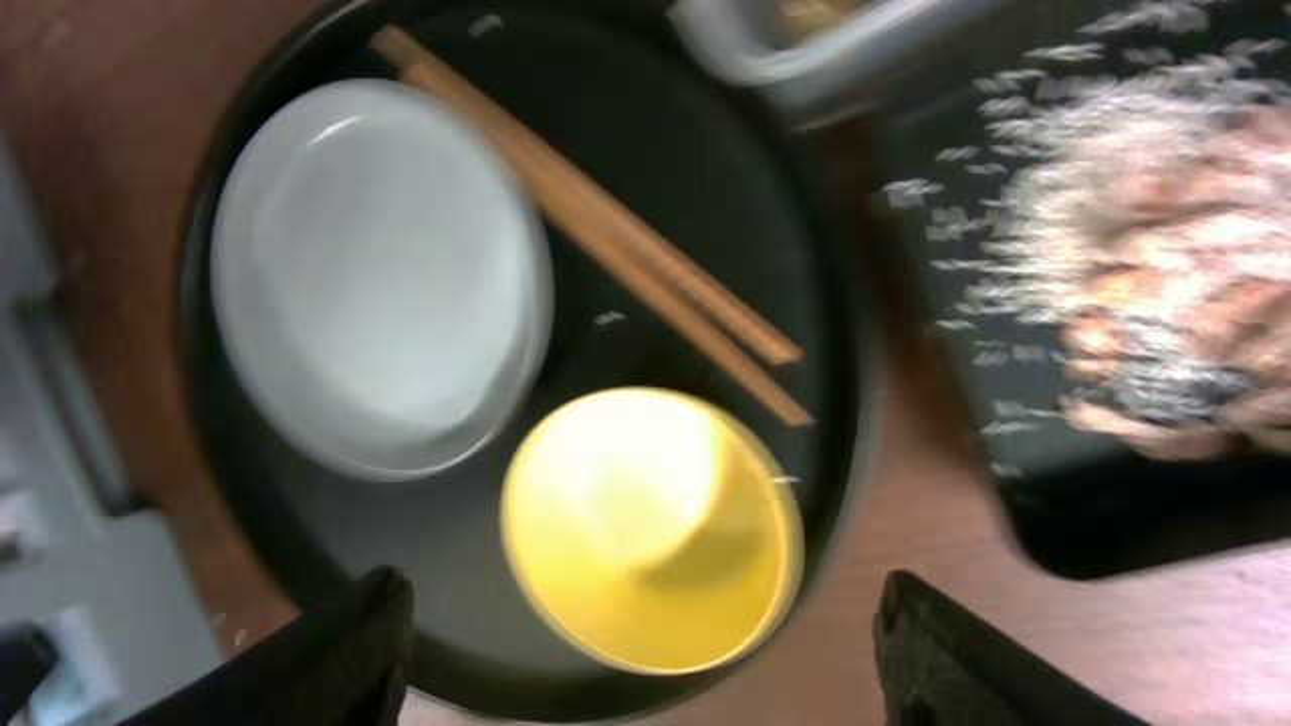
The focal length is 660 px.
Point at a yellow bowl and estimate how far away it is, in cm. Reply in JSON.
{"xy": [652, 527], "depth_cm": 30.7}
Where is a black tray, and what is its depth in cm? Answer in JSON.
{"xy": [579, 61], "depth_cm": 28.2}
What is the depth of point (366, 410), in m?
0.35
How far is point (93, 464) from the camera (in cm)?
40.1
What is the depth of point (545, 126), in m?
0.29
